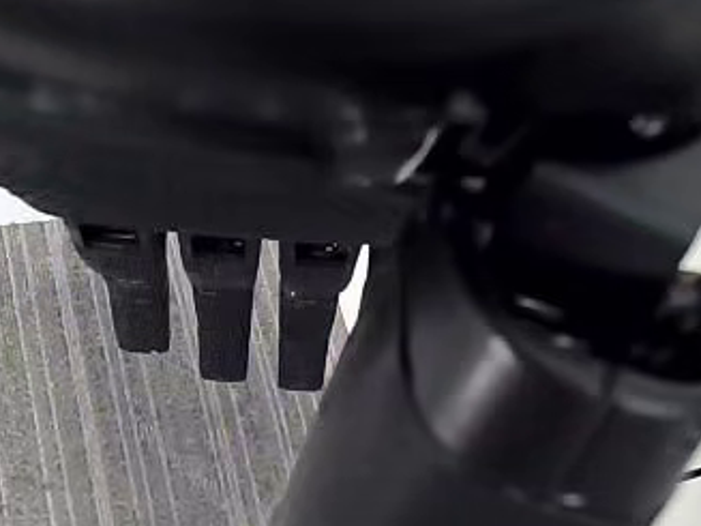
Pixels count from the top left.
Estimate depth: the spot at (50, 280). 69.3 cm
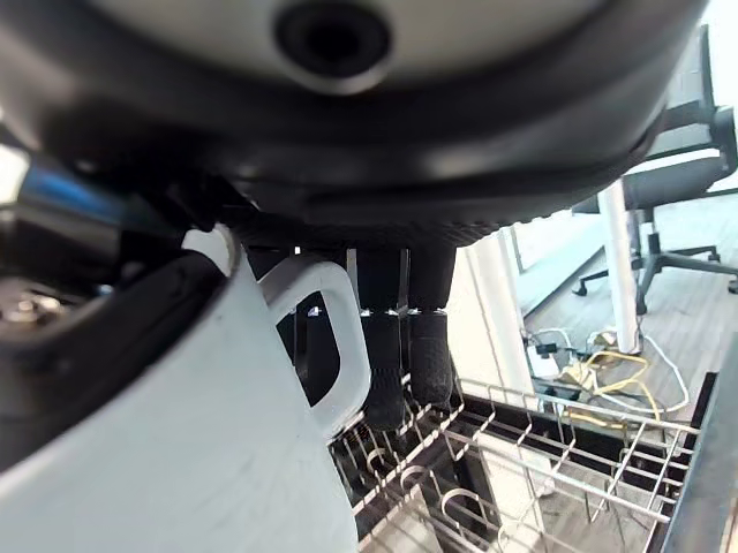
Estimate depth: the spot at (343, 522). 9.2 cm
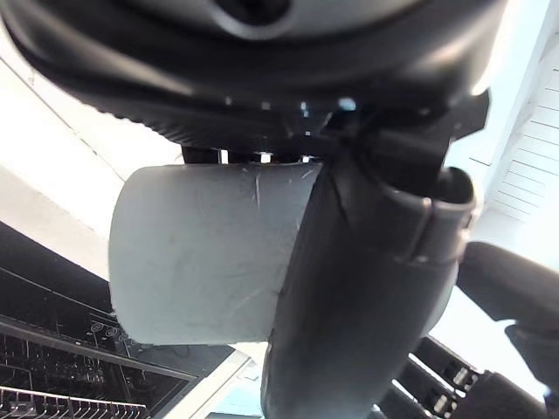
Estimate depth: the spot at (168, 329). 8.1 cm
